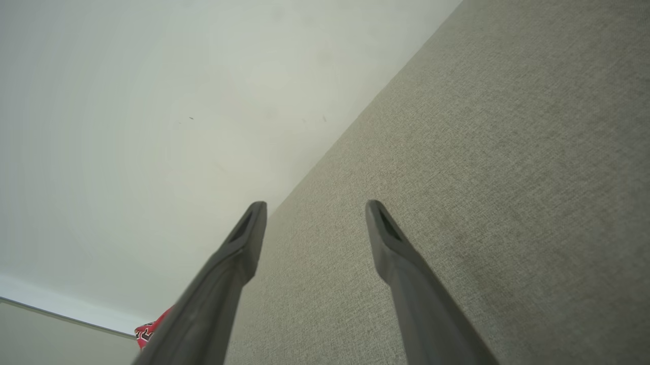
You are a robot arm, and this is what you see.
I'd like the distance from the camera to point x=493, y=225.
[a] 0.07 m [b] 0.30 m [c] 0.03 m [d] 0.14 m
d
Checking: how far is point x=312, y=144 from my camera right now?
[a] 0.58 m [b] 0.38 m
a
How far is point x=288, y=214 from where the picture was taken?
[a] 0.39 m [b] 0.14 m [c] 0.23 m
a
